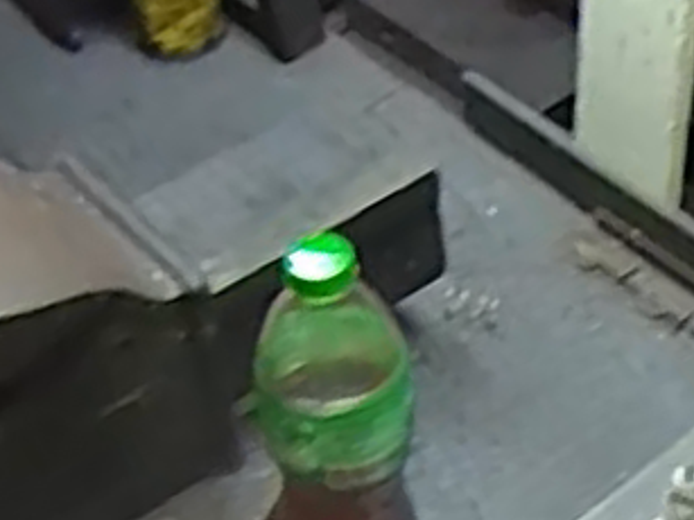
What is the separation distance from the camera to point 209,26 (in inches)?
46.71

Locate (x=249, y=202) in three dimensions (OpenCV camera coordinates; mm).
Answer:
(-57, -34, 855)

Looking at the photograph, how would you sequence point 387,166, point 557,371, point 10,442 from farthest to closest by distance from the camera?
point 557,371, point 387,166, point 10,442

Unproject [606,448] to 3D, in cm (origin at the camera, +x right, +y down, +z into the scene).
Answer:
(16.7, 12.1, 90.5)

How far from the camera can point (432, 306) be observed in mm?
994

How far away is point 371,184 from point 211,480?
200 mm

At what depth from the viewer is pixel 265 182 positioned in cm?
86.3

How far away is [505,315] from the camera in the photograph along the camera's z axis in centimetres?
100.1

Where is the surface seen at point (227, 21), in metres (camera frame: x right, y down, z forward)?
(-0.098, -0.197, 1.194)

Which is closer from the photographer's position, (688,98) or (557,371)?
(557,371)

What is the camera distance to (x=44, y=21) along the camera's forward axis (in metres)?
1.217

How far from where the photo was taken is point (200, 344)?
797mm

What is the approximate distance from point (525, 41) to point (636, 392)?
1.758ft

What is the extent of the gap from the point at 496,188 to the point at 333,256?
437 millimetres

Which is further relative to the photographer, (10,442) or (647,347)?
(647,347)

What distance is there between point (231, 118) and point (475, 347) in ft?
0.934

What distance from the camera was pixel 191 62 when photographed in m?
1.204

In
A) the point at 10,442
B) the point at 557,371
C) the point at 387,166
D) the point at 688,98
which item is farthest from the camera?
the point at 688,98

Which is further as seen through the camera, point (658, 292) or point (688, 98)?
point (688, 98)

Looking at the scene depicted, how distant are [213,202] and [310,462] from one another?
0.214 meters

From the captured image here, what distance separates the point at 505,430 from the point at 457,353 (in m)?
0.077

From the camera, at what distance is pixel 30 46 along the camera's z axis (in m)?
1.220

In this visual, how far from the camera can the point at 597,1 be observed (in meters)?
1.115
